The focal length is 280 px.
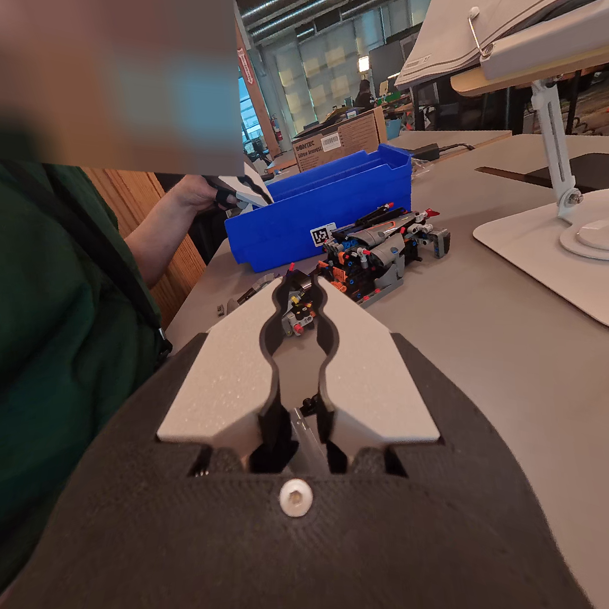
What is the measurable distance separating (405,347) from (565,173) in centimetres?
34.6

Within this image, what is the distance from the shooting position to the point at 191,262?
0.805 meters

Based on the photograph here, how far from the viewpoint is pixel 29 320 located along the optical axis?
21.5 cm

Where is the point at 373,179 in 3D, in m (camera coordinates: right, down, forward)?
(0.095, -0.173, 0.385)

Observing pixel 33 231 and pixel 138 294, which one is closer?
pixel 33 231

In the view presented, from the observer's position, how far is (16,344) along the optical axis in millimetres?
206

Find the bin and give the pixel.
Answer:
(327, 203)

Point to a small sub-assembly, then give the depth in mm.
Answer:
(296, 315), 288 mm

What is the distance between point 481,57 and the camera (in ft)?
0.806

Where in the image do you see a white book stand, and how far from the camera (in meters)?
(561,246), 0.276 meters

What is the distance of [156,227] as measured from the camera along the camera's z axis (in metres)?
0.527

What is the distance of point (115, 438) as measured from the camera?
62 mm

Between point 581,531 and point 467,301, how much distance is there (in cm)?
17.5

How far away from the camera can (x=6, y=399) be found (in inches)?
7.98

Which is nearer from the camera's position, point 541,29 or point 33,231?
point 541,29

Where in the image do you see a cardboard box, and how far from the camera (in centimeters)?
[341, 141], 88.6 centimeters

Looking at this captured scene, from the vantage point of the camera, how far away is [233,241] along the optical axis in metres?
0.442

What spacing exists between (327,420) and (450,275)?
0.923 feet

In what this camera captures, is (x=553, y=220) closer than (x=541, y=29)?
No

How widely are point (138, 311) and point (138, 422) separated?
328mm

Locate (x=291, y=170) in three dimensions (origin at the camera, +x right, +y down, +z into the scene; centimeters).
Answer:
(-7.3, -76.9, 159.0)

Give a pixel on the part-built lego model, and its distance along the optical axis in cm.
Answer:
[381, 253], 29.8 cm
